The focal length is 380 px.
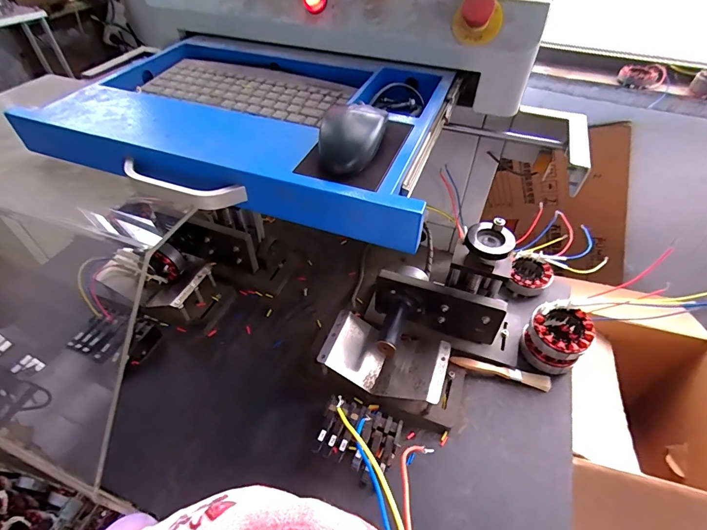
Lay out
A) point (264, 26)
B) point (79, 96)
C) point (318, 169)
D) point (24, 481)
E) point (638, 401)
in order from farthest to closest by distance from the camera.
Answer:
point (638, 401)
point (24, 481)
point (264, 26)
point (79, 96)
point (318, 169)

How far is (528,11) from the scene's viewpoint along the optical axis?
0.444 m

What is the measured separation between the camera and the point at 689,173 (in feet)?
3.546

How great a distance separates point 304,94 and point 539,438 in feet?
1.868

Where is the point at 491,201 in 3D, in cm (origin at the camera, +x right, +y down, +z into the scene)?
(51.2, -23.6, 139.0)

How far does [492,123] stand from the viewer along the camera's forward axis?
579 mm

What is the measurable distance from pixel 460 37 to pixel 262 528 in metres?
0.533

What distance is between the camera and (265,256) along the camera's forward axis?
71.1cm

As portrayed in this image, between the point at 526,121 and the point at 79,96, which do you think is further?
the point at 526,121

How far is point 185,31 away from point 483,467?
793mm

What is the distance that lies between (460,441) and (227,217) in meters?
0.501

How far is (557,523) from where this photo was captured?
46.2 centimetres

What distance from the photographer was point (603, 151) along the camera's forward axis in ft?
3.655

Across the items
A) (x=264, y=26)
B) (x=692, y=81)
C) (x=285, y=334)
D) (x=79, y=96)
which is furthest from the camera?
(x=692, y=81)

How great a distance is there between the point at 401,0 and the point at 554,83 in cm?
81.3

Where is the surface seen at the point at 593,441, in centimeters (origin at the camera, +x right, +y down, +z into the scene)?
(53.7, 39.4, 83.9)

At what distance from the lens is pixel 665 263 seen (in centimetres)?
123.7

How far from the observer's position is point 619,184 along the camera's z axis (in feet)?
3.819

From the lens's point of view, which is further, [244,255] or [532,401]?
[244,255]

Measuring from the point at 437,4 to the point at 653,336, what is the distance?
1029 millimetres

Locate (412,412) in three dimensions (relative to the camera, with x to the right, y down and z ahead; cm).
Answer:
(8.6, 21.5, 54.6)

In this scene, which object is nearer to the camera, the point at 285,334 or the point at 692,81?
the point at 285,334

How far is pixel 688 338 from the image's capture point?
0.983 metres
